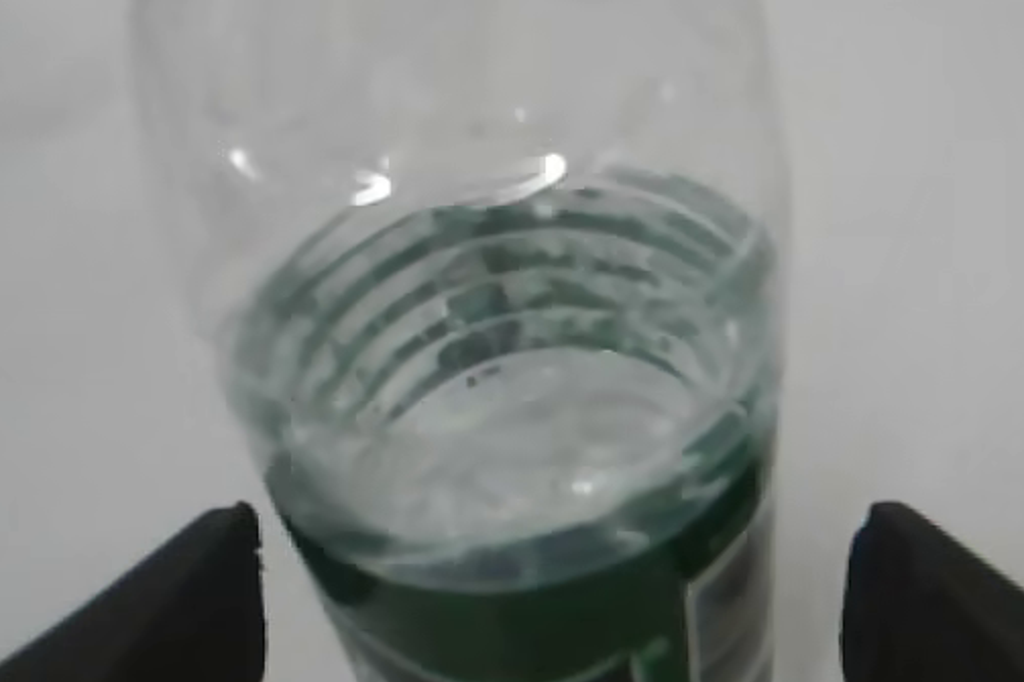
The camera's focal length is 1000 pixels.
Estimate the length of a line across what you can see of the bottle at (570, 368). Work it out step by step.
Actual size ≈ 13.5 cm
Edge pixels: (220, 368), (780, 368)
Apparent size = 780 - 220 = 560 px
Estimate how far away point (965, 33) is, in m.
0.329
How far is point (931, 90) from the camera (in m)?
0.306
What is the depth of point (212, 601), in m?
0.104
